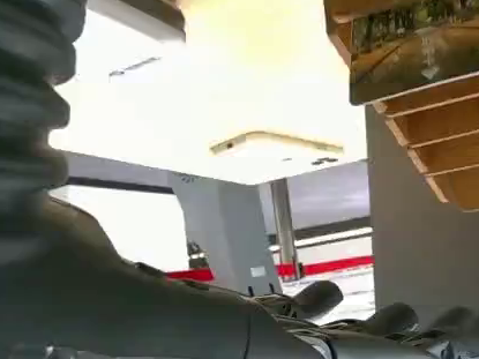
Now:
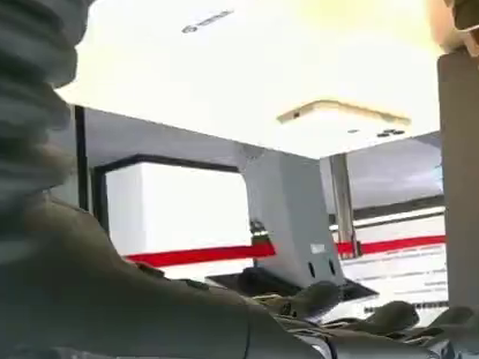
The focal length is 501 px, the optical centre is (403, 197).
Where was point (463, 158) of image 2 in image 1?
[388, 191]
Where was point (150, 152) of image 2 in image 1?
[80, 175]
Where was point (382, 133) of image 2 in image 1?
[316, 161]
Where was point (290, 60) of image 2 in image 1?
[221, 96]
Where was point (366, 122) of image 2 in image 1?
[299, 151]
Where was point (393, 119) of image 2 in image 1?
[325, 147]
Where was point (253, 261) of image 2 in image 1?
hidden
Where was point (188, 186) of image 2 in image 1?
[120, 209]
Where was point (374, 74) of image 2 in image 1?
[305, 107]
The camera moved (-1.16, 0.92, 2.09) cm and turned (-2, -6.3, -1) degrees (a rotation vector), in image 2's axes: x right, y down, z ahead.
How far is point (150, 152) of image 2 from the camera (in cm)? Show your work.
In image 1: (80, 175)
Lens distortion: small
Without the rotation = (80, 175) rotated by (2, 6.3, 1) degrees = (153, 154)
Parallax in x = 153 - 150 = 3 px, too small to triangulate
Depth ≈ 311.2 cm
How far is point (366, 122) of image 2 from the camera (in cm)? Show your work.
In image 1: (299, 151)
Lens distortion: small
Without the rotation = (299, 151) rotated by (2, 6.3, 1) degrees = (356, 133)
Parallax in y = 133 - 122 = 11 px
Pixels from centre = 133 - 197 = -64 px
Depth = (focal length * move down - pixels from centre * move ahead) / parallax = (501 * 0.92 - (-64) * 2.09) / 11 = (460.92 - (-133.76)) / 11 = 594.68 / 11 = 54.1 cm
